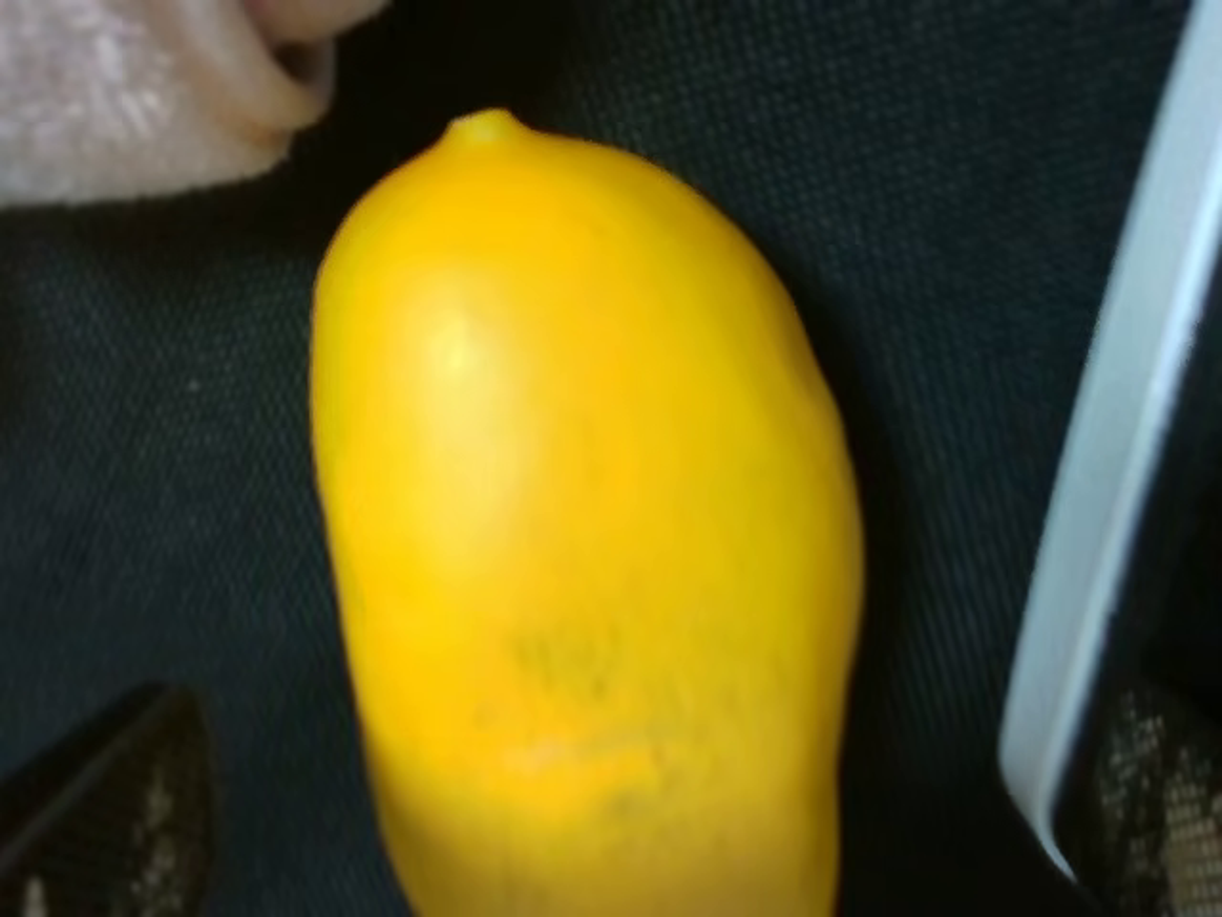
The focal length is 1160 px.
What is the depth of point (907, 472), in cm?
16.6
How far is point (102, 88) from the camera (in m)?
0.11
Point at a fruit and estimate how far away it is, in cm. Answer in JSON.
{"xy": [587, 491], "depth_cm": 11.4}
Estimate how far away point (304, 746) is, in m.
0.19
